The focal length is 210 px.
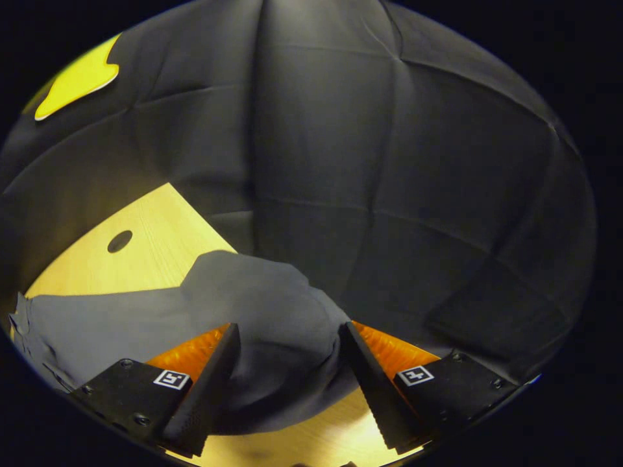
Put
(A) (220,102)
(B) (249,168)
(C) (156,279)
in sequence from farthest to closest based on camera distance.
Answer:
(B) (249,168)
(A) (220,102)
(C) (156,279)

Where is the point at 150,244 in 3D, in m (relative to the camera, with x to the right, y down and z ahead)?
(-0.264, 0.020, 0.268)

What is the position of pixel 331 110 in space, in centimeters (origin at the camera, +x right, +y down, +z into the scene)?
(5.2, -29.9, 37.5)

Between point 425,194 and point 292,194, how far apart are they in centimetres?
32.2

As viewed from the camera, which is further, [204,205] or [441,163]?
[204,205]

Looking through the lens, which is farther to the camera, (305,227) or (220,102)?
(305,227)

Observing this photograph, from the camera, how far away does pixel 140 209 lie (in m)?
0.329

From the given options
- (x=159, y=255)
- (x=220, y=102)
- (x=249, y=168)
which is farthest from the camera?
(x=249, y=168)

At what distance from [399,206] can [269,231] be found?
0.342 metres

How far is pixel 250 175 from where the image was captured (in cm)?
51.0

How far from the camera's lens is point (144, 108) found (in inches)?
8.69

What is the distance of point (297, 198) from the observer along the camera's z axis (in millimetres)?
512

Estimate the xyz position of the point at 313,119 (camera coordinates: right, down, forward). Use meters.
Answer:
(0.013, -0.277, 0.386)

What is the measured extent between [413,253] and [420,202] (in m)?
0.133

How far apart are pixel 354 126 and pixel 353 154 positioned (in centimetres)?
7.3

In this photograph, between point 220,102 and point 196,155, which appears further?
point 196,155

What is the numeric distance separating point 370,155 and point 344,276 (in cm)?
33.9

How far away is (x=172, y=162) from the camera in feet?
1.199

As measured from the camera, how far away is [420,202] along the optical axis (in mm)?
427

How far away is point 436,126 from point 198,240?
20.92 inches

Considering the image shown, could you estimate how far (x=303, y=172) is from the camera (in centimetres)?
47.4

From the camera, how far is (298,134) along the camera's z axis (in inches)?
16.16

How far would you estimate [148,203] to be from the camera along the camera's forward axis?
34.3 centimetres
